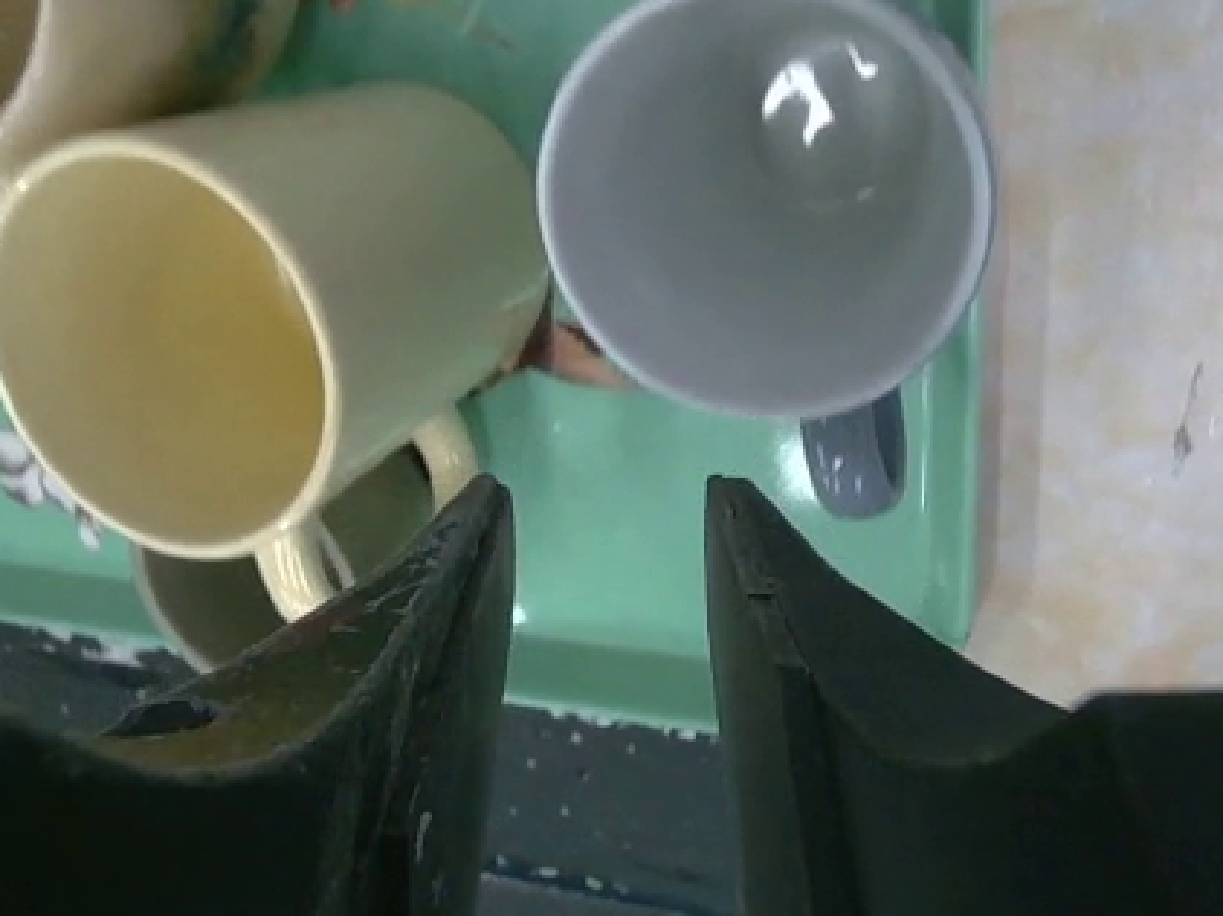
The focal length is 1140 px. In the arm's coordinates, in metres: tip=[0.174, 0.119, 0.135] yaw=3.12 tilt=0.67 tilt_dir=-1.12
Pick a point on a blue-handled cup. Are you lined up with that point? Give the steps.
Blue-handled cup: pixel (766, 166)
Going straight down, the gripper lands at: (687, 405)
Offset right in the picture ≈ -0.008 m (as if seen from straight overhead; perspective puts the point's pixel right of the landing spot)
Offset up in the picture ≈ 0.027 m
Picture right, in the arm's axes = (cos(yaw), sin(yaw)) = (cos(3.12), sin(3.12)) = (-1.000, 0.022)
Picture up, in the arm's axes = (-sin(yaw), cos(yaw)) = (-0.022, -1.000)
Move = offset right × picture right + offset up × picture up = -0.008 × (-1.000, 0.022) + 0.027 × (-0.022, -1.000) = (0.007, -0.027) m
Goal = tip + move = (0.174, 0.119) + (0.007, -0.027) = (0.181, 0.092) m
Length of the move = √(0.007² + (-0.027)²) = 0.028 m
Lined up (within 0.02 m)? 0.028 ≥ 0.02, so no
